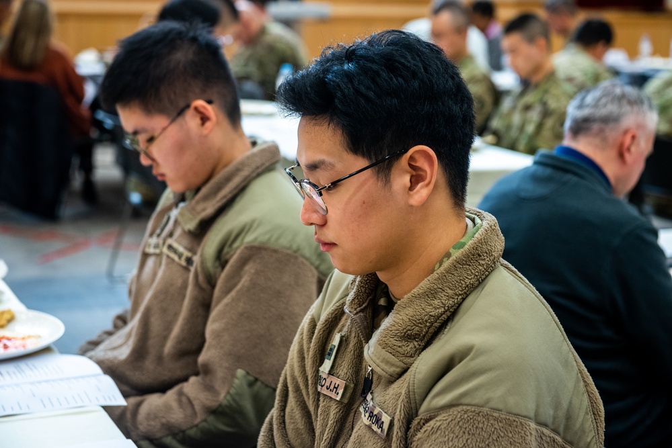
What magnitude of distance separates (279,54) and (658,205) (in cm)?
276

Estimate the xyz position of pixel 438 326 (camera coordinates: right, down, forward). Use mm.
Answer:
(126, 126, 947)

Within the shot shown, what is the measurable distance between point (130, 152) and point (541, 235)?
2777 mm

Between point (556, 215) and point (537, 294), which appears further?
point (556, 215)

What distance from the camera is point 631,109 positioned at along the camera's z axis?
1924mm

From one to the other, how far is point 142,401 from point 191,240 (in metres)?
0.34

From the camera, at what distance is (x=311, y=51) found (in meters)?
9.27

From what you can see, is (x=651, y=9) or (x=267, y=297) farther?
(x=651, y=9)

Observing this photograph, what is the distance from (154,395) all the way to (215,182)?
0.45 metres

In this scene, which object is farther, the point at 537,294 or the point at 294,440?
the point at 294,440

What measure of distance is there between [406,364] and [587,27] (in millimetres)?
5188

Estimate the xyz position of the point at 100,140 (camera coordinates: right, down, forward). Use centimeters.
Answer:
(-164, -59, 535)

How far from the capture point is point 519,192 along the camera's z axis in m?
1.79

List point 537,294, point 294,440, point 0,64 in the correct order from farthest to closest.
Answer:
point 0,64, point 294,440, point 537,294

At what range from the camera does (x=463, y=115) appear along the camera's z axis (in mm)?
991

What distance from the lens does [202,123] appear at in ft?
5.41

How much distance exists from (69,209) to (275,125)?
244 cm

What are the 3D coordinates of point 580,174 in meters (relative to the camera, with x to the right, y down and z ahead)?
(0.56, -0.11, 1.76)

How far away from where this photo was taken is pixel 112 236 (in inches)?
189

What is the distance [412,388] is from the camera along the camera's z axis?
926 mm

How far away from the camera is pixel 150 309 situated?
161cm

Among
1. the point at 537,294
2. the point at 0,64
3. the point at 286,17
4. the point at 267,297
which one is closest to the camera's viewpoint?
the point at 537,294

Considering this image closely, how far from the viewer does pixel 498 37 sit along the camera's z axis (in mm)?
7852
